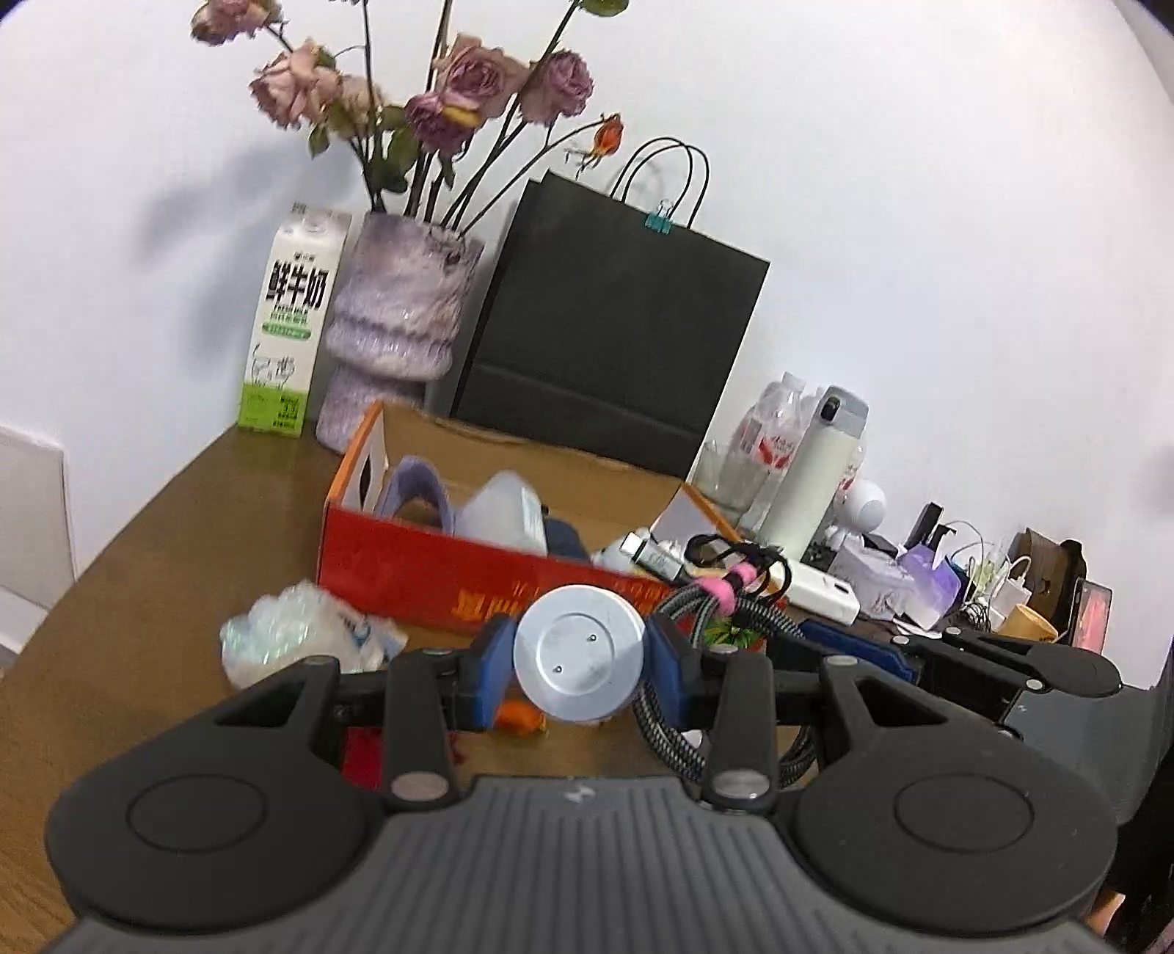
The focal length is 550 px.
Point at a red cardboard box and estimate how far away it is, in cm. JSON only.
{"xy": [441, 566], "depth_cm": 31.4}
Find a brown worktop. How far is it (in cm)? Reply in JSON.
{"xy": [147, 558], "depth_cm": 27.3}
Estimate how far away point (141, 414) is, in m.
0.550
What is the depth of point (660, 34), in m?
0.489
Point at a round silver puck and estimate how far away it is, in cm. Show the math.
Location: (577, 656)
Edge pixels: (572, 722), (584, 585)
Apparent size = sqrt((584 - 572)^2 + (722 - 585)^2) = 138 px
Actual size: about 3.5 cm
Depth = focal length * actual size / apparent size = 550 * 3.5 / 138 = 13.9 cm
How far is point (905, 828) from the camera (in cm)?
4.5
